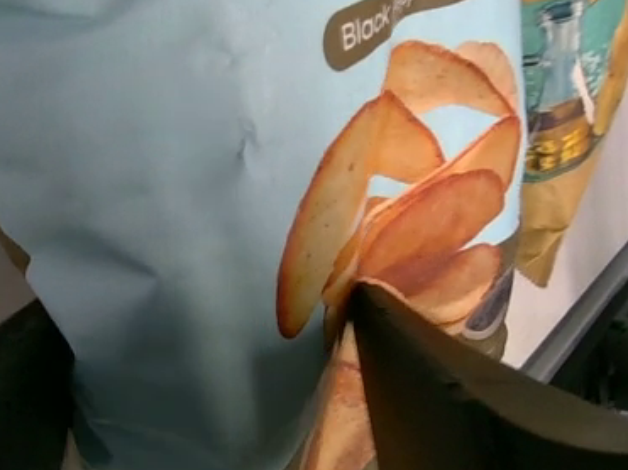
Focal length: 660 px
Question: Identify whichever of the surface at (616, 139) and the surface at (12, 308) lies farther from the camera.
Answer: The surface at (616, 139).

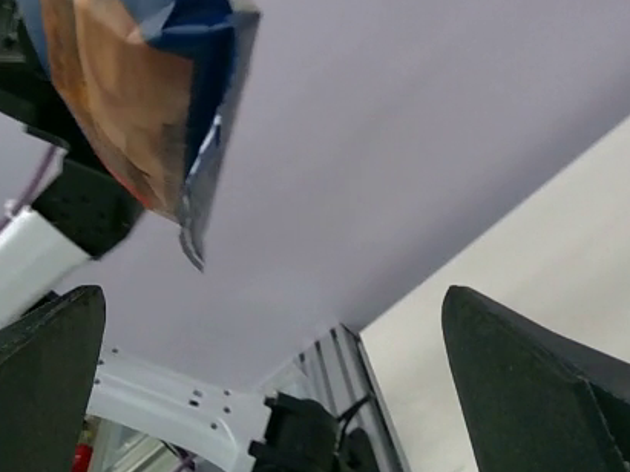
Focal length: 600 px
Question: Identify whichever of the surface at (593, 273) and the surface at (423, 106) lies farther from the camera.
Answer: The surface at (423, 106).

